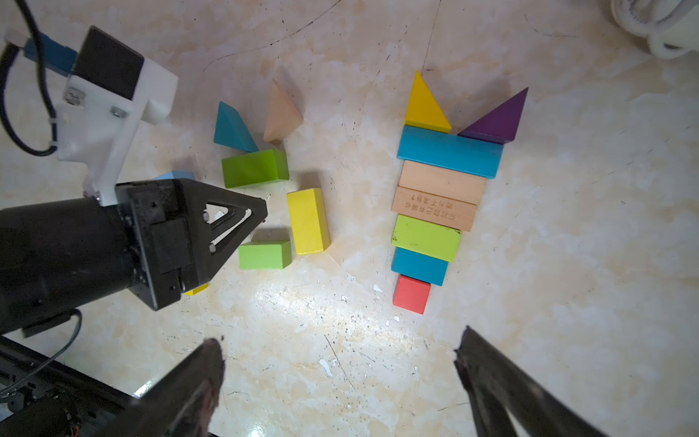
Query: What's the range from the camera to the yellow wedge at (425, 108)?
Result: 21.7 centimetres
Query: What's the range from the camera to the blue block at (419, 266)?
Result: 24.1 centimetres
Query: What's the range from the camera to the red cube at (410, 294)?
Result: 24.3 centimetres
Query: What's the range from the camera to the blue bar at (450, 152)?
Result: 22.8 centimetres
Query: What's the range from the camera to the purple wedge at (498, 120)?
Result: 20.8 centimetres
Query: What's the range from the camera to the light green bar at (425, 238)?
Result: 23.7 centimetres
